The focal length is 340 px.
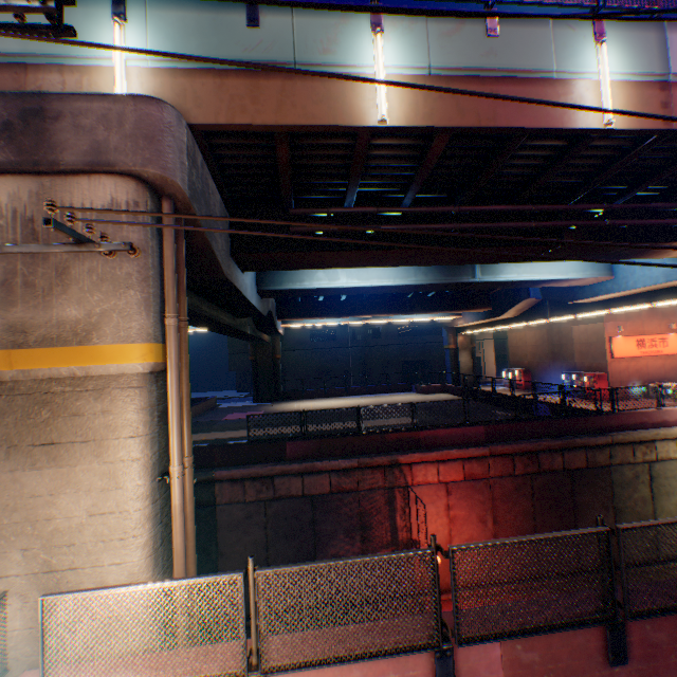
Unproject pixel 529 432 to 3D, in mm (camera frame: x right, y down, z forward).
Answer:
(8959, 4393, 15883)

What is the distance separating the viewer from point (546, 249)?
1130 cm

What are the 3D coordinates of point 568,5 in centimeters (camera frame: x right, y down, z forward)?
(497, -718, 731)

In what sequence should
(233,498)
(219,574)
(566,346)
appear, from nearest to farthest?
(219,574), (233,498), (566,346)

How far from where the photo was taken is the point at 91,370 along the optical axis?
17.9 feet

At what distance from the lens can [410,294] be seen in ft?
87.8

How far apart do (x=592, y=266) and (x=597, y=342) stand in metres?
11.9

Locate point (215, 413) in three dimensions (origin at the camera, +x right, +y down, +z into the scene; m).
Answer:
(-11.00, 6.65, 30.20)

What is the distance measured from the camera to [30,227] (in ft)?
17.9

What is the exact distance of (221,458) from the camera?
1444cm

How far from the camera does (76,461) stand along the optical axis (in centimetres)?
538

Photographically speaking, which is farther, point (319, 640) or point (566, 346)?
point (566, 346)

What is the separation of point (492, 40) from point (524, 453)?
15259 millimetres

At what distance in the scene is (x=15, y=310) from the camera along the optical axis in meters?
5.36

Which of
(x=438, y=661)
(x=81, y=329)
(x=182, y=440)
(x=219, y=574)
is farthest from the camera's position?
(x=182, y=440)

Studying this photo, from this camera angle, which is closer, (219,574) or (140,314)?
(219,574)

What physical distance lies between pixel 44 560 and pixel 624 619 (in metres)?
8.47

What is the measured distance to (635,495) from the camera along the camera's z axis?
16078 mm

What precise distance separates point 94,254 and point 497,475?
16.8 metres

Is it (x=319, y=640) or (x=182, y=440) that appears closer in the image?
(x=319, y=640)

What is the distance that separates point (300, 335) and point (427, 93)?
41.3 m

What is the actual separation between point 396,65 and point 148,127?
5.04 m

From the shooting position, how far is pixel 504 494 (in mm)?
15422
